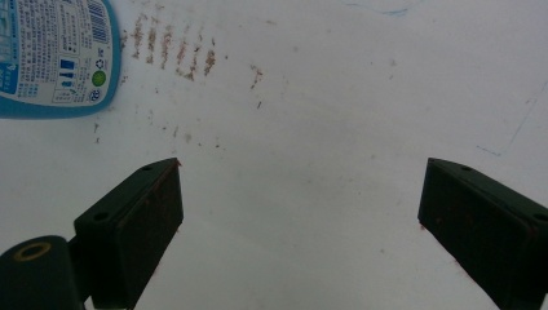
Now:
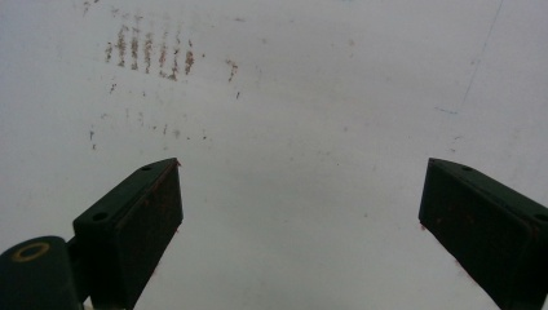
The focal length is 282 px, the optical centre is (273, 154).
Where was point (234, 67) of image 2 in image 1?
[259, 74]
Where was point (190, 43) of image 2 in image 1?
[213, 41]
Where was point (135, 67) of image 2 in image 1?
[150, 61]
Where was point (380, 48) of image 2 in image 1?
[425, 73]
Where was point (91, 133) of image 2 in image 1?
[95, 126]
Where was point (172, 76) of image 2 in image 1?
[189, 76]
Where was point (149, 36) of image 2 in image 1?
[169, 29]
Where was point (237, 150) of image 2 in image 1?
[251, 164]
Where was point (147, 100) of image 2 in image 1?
[160, 97]
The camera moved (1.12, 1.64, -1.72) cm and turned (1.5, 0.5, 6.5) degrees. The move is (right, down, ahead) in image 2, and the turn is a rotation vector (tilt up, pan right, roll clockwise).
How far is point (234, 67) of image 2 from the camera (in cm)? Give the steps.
Same point in image 1: (259, 74)
Lens distortion: small
Without the rotation = (259, 74) rotated by (-1.5, -0.5, -6.5) degrees = (248, 84)
Disparity in y = 84 − 67 = 17 px
Pixels from centre = 84 − 154 = -70 px
Depth = (focal length × move down − pixels from centre × move ahead) ÷ disparity = (282 × 1.64 − (-70) × (-1.72)) ÷ 17 = (462.48 − 120.4) ÷ 17 = 342.08 ÷ 17 = 20.1 cm
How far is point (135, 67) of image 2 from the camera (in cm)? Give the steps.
Same point in image 1: (150, 61)
Lens distortion: small
Without the rotation = (150, 61) rotated by (-1.5, -0.5, -6.5) degrees = (139, 83)
Disparity in y = 83 − 67 = 16 px
Pixels from centre = 83 − 154 = -71 px
Depth = (focal length × move down − pixels from centre × move ahead) ÷ disparity = (282 × 1.64 − (-71) × (-1.72)) ÷ 16 = (462.48 − 122.12) ÷ 16 = 340.36 ÷ 16 = 21.3 cm
